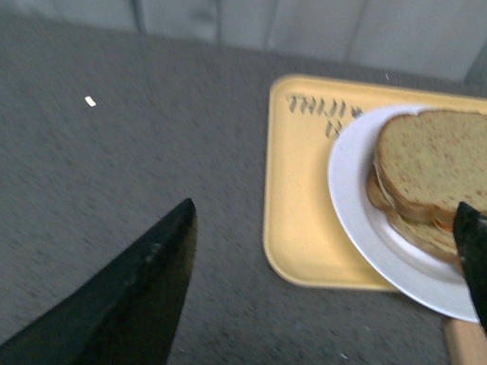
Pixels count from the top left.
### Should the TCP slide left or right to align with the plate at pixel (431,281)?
right

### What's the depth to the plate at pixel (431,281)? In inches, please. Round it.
11 inches

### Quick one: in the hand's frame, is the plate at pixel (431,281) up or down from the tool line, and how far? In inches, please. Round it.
down: 6 inches

